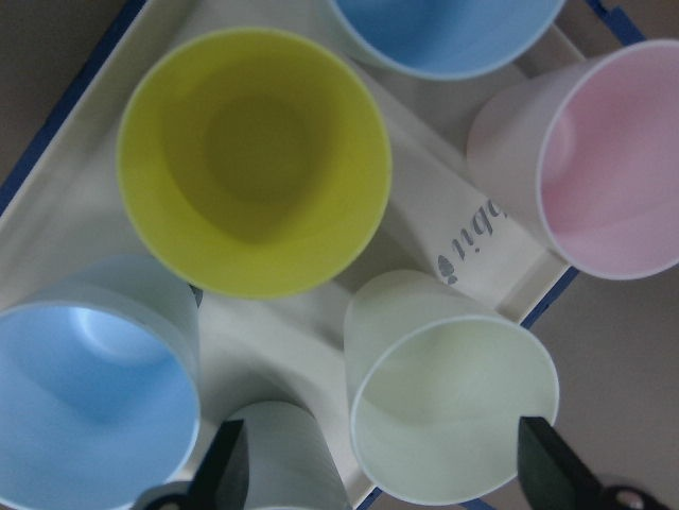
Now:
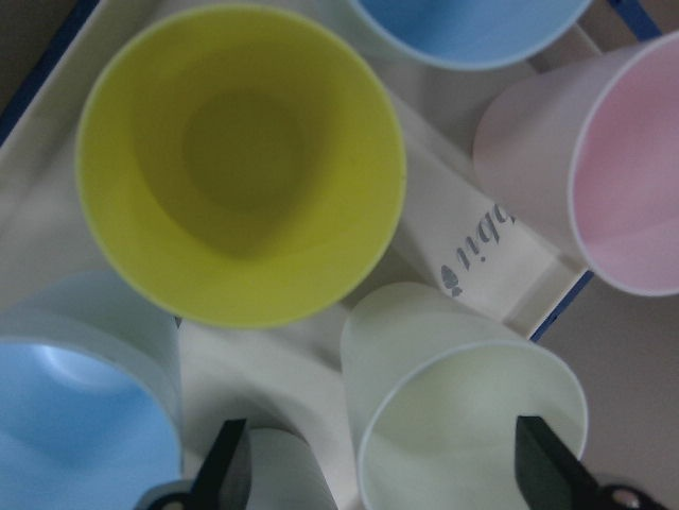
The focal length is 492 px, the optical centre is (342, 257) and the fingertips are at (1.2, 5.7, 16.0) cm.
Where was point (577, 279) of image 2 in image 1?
[565, 270]
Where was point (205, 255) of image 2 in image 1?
[221, 239]
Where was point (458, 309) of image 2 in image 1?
[448, 292]
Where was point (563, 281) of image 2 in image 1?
[553, 271]
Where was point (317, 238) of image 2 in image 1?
[319, 226]
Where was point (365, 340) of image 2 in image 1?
[362, 319]
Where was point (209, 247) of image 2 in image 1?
[225, 232]
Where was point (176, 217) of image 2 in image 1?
[198, 206]
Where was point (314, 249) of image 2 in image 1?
[316, 235]
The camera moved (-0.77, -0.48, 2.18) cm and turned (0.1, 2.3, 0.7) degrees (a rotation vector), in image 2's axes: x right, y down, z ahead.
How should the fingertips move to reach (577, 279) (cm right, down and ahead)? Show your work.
Match in image 1: (565, 270)
Lens distortion: small
Corrected for the turn = (565, 270) rotated by (-0.1, -2.3, -0.7) degrees = (542, 268)
Parallax in x = 542 − 577 = -35 px
Pixels from centre = 542 − 342 = 200 px
Depth = (focal length × move right − pixels from centre × move ahead) ÷ parallax = (492 × (-0.77) − 200 × 2.18) ÷ (-35) = (-378.84 − 436) ÷ (-35) = -814.84 ÷ (-35) = 23.3 cm
Right of the camera = (x − centre x) × depth ÷ focal length = (577 − 342) × 23.3 ÷ 492 = 11.1 cm
Down from the camera = (y − centre y) × depth ÷ focal length = (279 − 257) × 23.3 ÷ 492 = 1.0 cm
From the fingertips = (right, down, depth) − fingertips = (11.1, 1.0, 23.3) − (1.2, 5.7, 16.0) = (9.9, -4.7, 7.3) cm
Between the fingers? no
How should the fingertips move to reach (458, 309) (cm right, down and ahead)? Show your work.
Match in image 1: (448, 292)
Lens distortion: small
Corrected for the turn = (448, 292) rotated by (-0.1, -2.3, -0.7) degrees = (428, 291)
Parallax in x = 428 − 458 = -30 px
Pixels from centre = 428 − 342 = 86 px
Depth = (focal length × move right − pixels from centre × move ahead) ÷ parallax = (492 × (-0.77) − 86 × 2.18) ÷ (-30) = (-378.84 − 187.48) ÷ (-30) = -566.32 ÷ (-30) = 18.9 cm
Right of the camera = (x − centre x) × depth ÷ focal length = (458 − 342) × 18.9 ÷ 492 = 4.5 cm
Down from the camera = (y − centre y) × depth ÷ focal length = (309 − 257) × 18.9 ÷ 492 = 2.0 cm
From the fingertips = (right, down, depth) − fingertips = (4.5, 2.0, 18.9) − (1.2, 5.7, 16.0) = (3.3, -3.7, 2.9) cm
Between the fingers? no
